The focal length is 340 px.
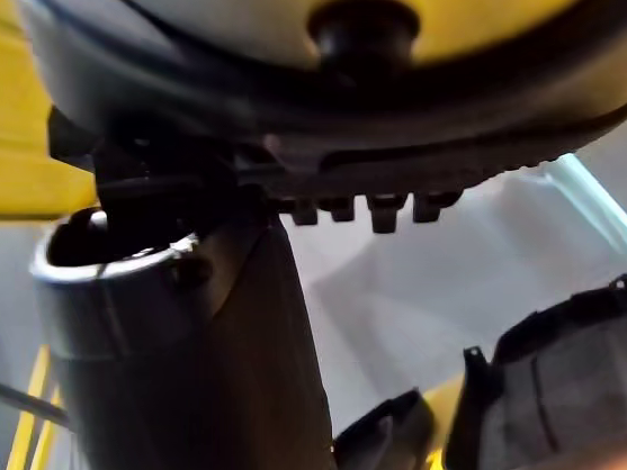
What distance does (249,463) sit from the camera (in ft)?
0.22

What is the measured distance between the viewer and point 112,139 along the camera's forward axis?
0.07m

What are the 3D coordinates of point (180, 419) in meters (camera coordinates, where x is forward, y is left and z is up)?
(0.060, 0.023, -0.033)

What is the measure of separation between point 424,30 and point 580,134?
38 millimetres

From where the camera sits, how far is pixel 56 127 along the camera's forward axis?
94mm

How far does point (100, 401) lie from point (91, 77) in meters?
0.06

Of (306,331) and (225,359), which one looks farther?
(306,331)

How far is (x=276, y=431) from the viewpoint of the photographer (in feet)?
0.24

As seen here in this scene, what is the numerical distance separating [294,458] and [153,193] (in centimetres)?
6.6

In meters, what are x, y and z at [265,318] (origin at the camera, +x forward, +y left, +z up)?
(0.069, 0.010, -0.017)

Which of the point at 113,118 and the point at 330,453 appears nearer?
the point at 113,118

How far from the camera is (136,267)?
2.21 inches

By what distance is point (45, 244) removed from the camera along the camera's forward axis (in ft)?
0.22

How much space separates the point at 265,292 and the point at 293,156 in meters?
0.03

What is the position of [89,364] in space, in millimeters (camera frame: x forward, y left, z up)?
(62, 40, -23)

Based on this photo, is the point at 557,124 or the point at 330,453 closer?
the point at 557,124

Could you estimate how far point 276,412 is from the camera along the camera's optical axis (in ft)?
0.24

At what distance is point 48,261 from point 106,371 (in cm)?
2.3

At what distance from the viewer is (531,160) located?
65mm

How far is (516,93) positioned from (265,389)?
0.07 meters

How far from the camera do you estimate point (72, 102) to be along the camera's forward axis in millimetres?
64
